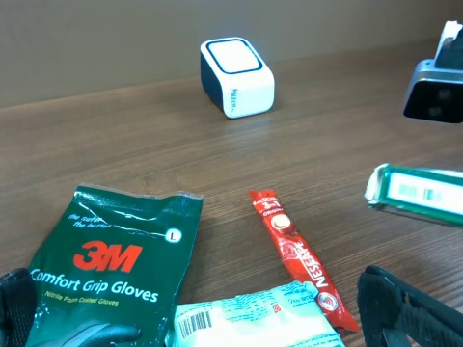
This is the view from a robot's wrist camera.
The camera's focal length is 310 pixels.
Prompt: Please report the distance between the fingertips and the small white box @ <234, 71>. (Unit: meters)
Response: about 0.420 meters

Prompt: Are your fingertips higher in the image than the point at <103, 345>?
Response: yes

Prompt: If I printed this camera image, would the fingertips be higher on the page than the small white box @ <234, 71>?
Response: no

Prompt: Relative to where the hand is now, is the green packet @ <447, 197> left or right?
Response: right

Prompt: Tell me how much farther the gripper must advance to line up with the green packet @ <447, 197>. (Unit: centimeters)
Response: about 7.8 centimeters

